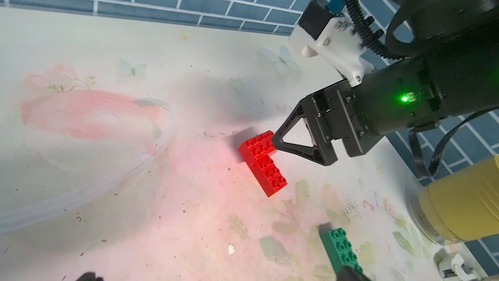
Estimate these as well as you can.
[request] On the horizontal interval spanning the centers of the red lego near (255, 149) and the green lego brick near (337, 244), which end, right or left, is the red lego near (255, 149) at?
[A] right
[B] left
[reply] [B] left
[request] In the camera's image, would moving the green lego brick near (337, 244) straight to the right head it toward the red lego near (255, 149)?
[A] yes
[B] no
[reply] [B] no
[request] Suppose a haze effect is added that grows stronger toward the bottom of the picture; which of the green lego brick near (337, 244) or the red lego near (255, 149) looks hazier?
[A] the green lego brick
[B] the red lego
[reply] [A] the green lego brick
